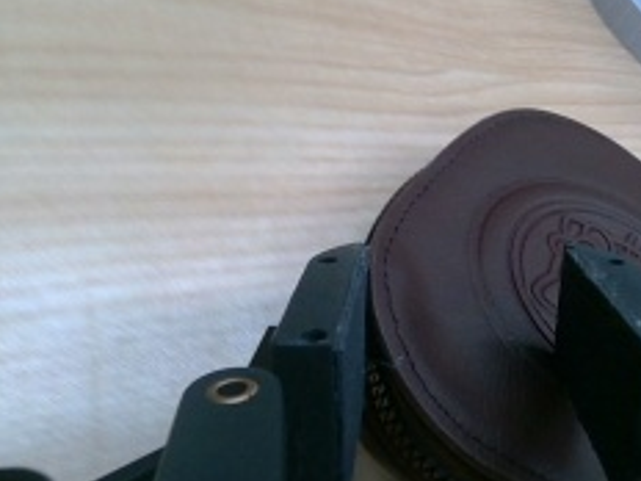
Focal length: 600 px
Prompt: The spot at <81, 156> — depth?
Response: 0.141m

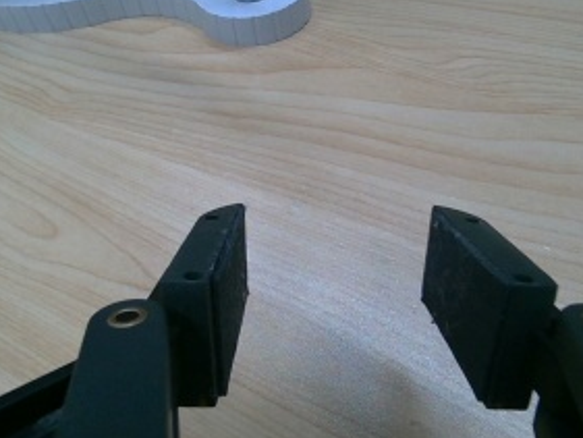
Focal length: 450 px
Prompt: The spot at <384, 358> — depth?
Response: 0.124m

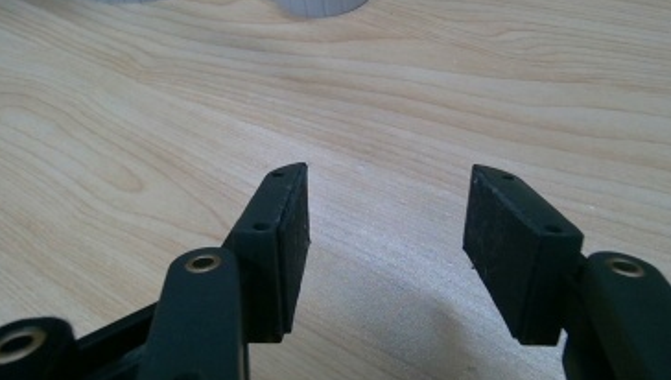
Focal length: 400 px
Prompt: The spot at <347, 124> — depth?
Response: 0.169m

